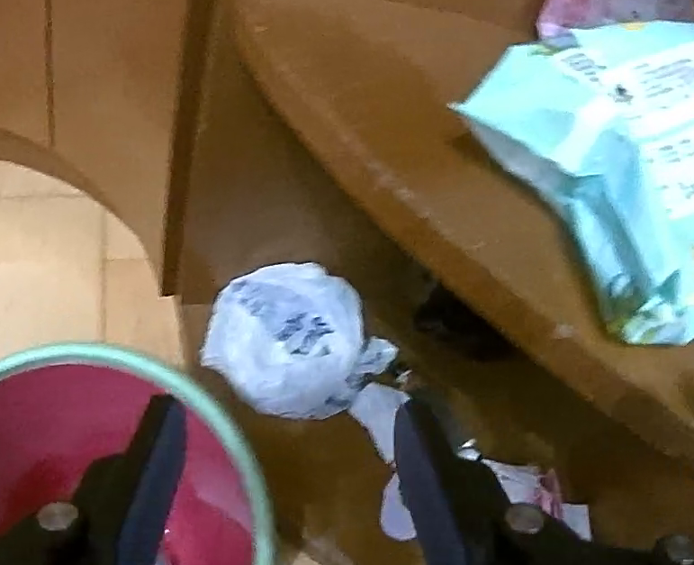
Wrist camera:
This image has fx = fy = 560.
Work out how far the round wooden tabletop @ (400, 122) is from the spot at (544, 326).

4.2 inches.

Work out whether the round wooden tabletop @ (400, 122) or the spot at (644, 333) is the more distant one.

The round wooden tabletop @ (400, 122).

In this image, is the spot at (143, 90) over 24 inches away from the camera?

Nope.

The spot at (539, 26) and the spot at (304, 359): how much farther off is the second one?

5.5 inches.

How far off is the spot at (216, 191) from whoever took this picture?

17.0 inches.

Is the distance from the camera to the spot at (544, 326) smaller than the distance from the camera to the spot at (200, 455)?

Yep.

